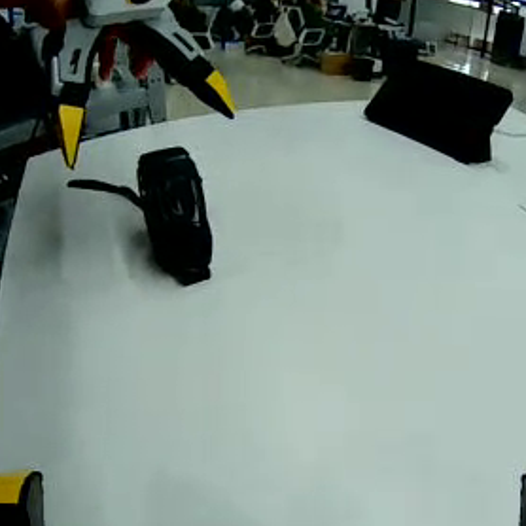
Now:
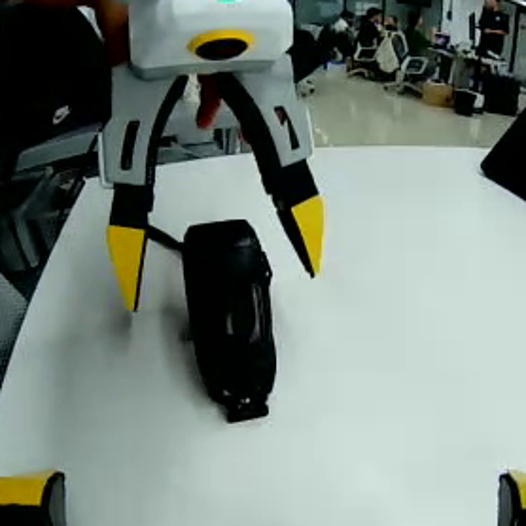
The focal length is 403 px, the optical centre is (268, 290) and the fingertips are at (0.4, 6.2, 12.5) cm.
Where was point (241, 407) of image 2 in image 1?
[189, 275]
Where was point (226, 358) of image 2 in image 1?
[180, 235]
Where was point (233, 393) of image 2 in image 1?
[182, 266]
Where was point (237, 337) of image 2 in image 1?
[183, 218]
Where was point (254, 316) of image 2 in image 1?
[194, 205]
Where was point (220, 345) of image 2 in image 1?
[175, 226]
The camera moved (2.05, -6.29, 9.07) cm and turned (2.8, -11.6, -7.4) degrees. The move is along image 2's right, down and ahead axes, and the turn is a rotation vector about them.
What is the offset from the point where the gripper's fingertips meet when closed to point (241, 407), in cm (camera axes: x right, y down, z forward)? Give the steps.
Match in image 1: (189, 275)
Lens distortion: small
Without the rotation = (189, 275) rotated by (-2.8, 11.6, 7.4) degrees = (273, 290)
Parallax in y = 290 - 407 = -117 px
Pixels from centre = 290 - 290 = 0 px
Depth = (focal length * move down - pixels from centre * move ahead) / parallax = (403 * (-6.29) - 0 * 9.07) / (-117) = (-2534.87 - 0) / (-117) = -2534.87 / (-117) = 21.7 cm
Right of the camera ≈ -1.5 cm
Down from the camera ≈ 6.5 cm
Offset = (right, down, depth) - fingertips = (-1.5, 6.5, 21.7) - (0.4, 6.2, 12.5) = (-1.9, 0.3, 9.2) cm
Between the fingers? no
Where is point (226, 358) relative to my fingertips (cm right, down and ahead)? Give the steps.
Match in image 1: (180, 235)
Lens distortion: small
Without the rotation = (180, 235) rotated by (-2.8, 11.6, 7.4) degrees = (269, 251)
Parallax in y = 251 - 358 = -107 px
Pixels from centre = 251 - 290 = -39 px
Depth = (focal length * move down - pixels from centre * move ahead) / parallax = (403 * (-6.29) - (-39) * 9.07) / (-107) = (-2534.87 - (-353.73)) / (-107) = -2181.14 / (-107) = 20.4 cm
Right of the camera = (x - centre x) * depth / focal length = (226 - 268) * 20.4 / 403 = -2.1 cm
Down from the camera = (y - centre y) * depth / focal length = (358 - 290) * 20.4 / 403 = 3.4 cm
Offset = (right, down, depth) - fingertips = (-2.1, 3.4, 20.4) - (0.4, 6.2, 12.5) = (-2.5, -2.8, 7.9) cm
Between the fingers? no
